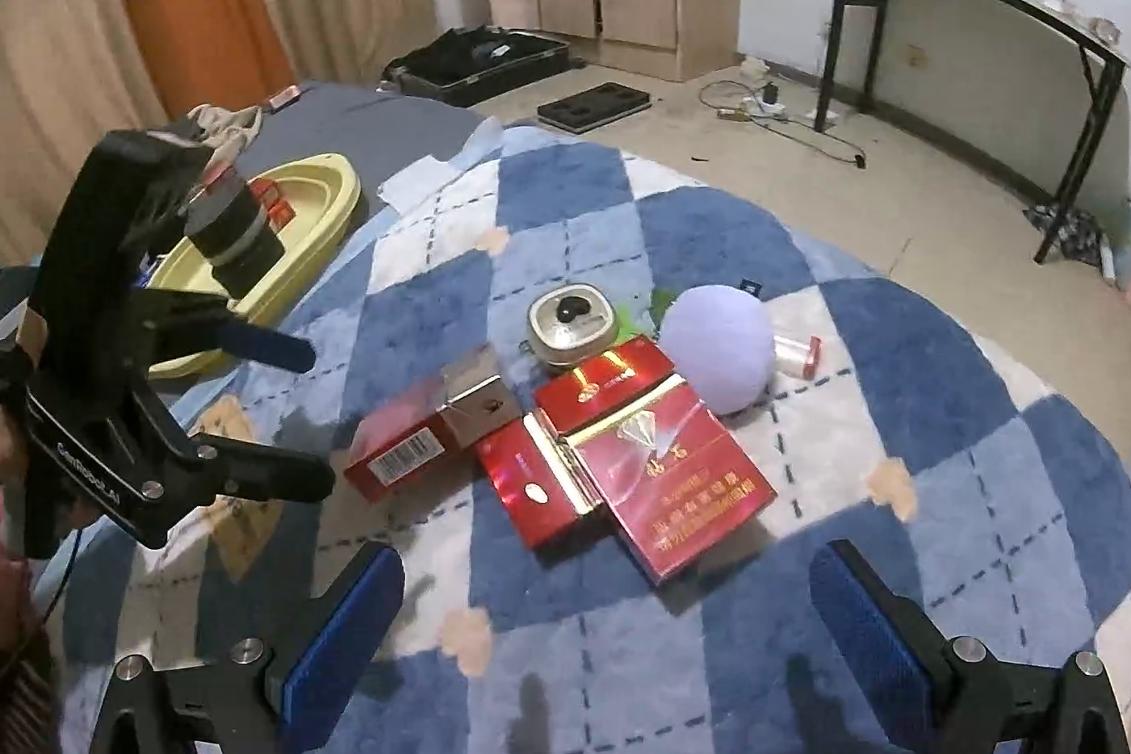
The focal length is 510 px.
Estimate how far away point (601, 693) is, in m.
0.186
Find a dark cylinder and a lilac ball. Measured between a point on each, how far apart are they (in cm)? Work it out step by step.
Dark cylinder: pixel (236, 234), depth ~ 32.7 cm
Lilac ball: pixel (721, 347), depth ~ 22.9 cm
Difference in the image plane ~ 37.8 cm
Depth difference = 32.7 - 22.9 = 9.8 cm
Total distance = sqrt(difference in the image plane**2 + depth difference**2) = sqrt(37.8**2 + 9.8**2) = 39.0 cm
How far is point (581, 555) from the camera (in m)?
0.222
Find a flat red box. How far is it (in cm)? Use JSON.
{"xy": [664, 472], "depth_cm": 19.1}
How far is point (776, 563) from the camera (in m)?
0.204
